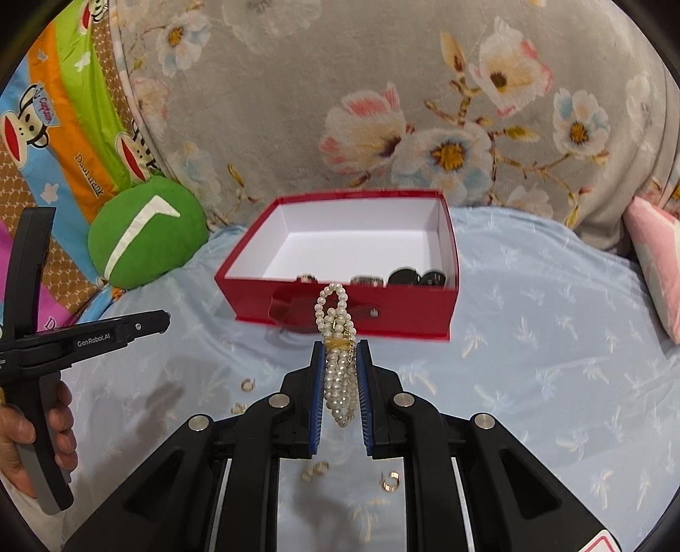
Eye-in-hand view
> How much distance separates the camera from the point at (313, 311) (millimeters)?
about 338 mm
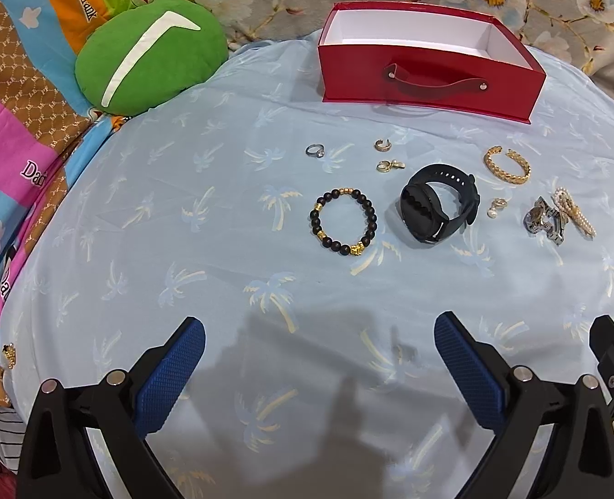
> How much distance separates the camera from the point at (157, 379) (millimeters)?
about 74 mm
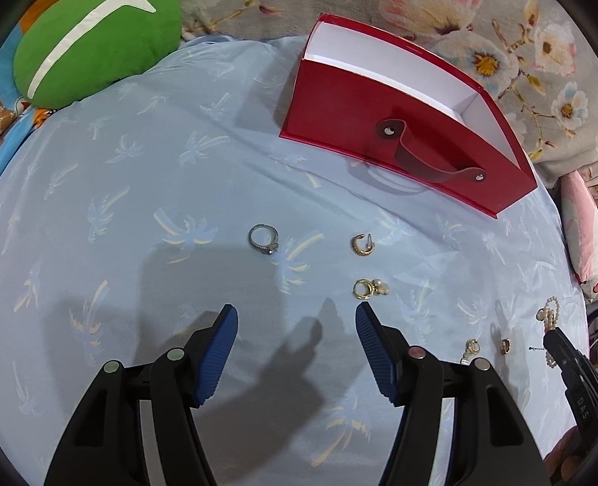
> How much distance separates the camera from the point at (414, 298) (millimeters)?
about 169 mm
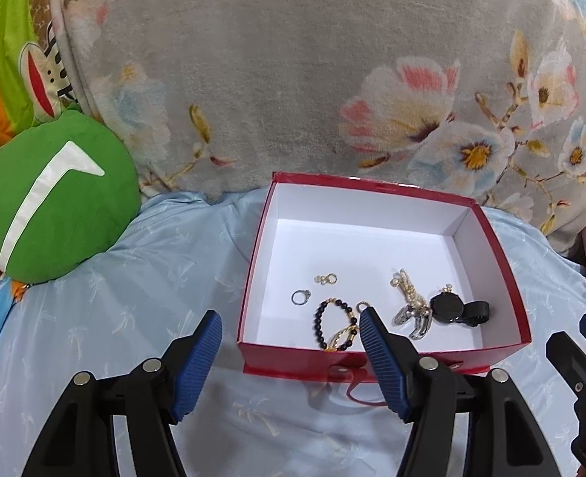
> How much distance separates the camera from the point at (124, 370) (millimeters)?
about 233 mm
